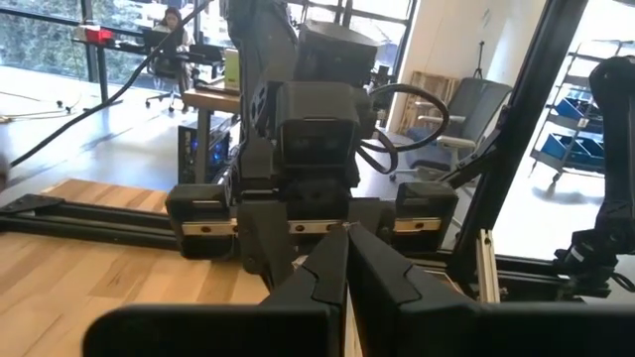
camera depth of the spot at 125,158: 280.5 centimeters
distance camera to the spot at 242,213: 18.8 centimeters
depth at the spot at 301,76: 23.7 centimeters
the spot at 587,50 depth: 391.1 centimeters
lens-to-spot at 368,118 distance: 20.1 centimeters
